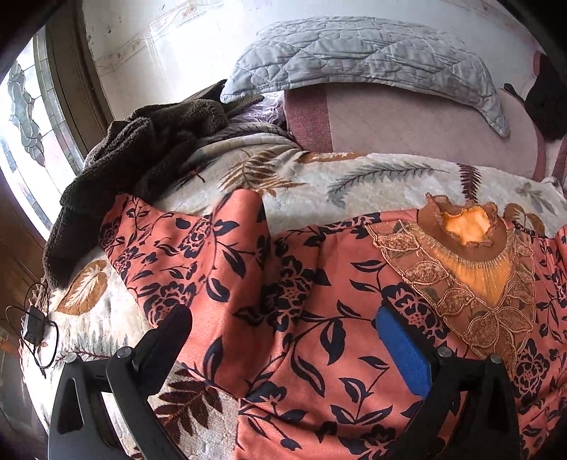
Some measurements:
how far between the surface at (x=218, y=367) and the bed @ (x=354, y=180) 30.5 centimeters or so.
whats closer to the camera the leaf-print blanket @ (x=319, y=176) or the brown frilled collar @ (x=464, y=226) Pretty sure it's the brown frilled collar.
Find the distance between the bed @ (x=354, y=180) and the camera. The depth is 31.6 centimeters.
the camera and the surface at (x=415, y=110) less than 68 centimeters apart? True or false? true
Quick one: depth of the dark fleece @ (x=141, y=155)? It's 33.9 centimeters away.
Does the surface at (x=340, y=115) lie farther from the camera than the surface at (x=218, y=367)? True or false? true
